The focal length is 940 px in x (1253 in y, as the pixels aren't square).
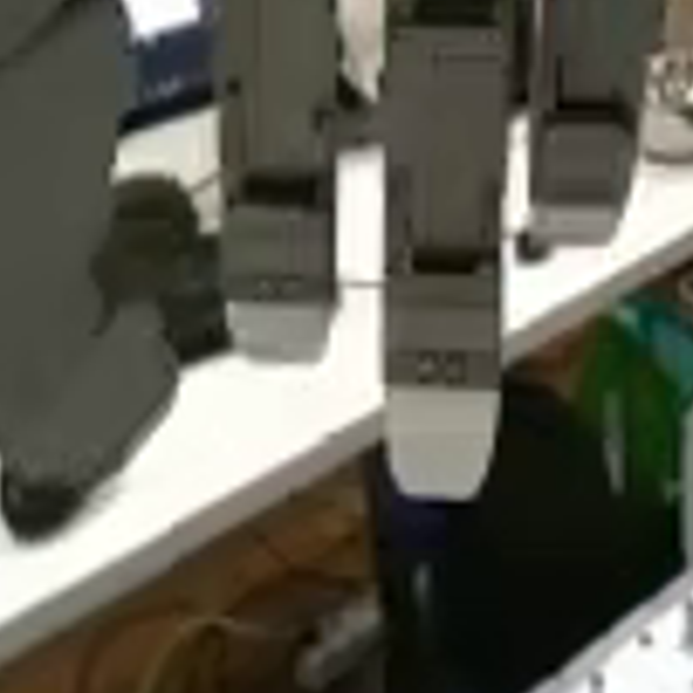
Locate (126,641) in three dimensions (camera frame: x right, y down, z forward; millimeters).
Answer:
(-382, 389, 1675)

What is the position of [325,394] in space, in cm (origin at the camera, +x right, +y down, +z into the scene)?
(-1.3, 2.5, 66.1)

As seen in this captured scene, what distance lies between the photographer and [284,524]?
72.44 inches

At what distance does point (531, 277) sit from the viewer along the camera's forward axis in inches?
29.08

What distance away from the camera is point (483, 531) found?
1045 millimetres

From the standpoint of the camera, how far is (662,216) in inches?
30.95

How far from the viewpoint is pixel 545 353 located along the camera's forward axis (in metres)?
2.075

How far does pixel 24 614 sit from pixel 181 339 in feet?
0.719

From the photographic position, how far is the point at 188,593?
1.739 m

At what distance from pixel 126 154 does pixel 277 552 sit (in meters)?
0.821

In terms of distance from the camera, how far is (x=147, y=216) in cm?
92.7

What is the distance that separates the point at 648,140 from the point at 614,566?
326 mm

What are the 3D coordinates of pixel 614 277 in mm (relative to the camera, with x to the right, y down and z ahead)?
(210, -41, 727)

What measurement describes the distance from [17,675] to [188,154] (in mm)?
921

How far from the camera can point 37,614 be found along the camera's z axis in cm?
54.9

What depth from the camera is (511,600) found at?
3.388ft
